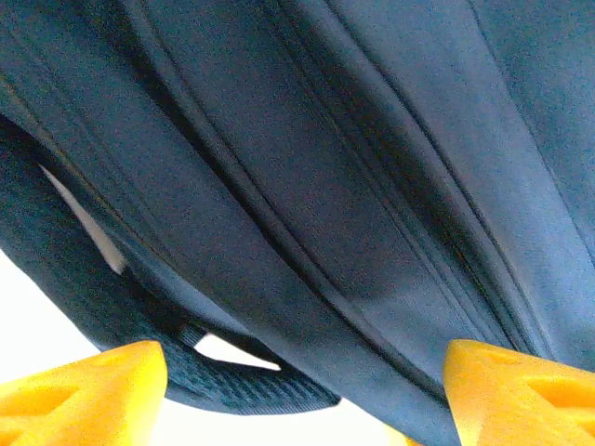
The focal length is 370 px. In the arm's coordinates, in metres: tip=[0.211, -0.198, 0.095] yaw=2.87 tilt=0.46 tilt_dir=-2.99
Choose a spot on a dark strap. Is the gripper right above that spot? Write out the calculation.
Dark strap: pixel (44, 239)
Spot straight below the gripper: (284, 331)
Gap right in the image ≈ -0.059 m
Gap up in the image ≈ 0.029 m
Image right, in the arm's axes = (cos(yaw), sin(yaw)) = (cos(2.87), sin(2.87)) = (-0.963, 0.268)
Image up, in the arm's axes = (-sin(yaw), cos(yaw)) = (-0.268, -0.963)
Move = gap right * image right + gap up * image up = -0.059 * (-0.963, 0.268) + 0.029 * (-0.268, -0.963) = (0.049, -0.044) m
New position = tip + move = (0.211, -0.198) + (0.049, -0.044) = (0.260, -0.242) m
Length of the move = sqrt(0.049^2 + (-0.044)^2) = 0.066 m
Lined up (within 0.02 m)? 0.066 >= 0.02, so no
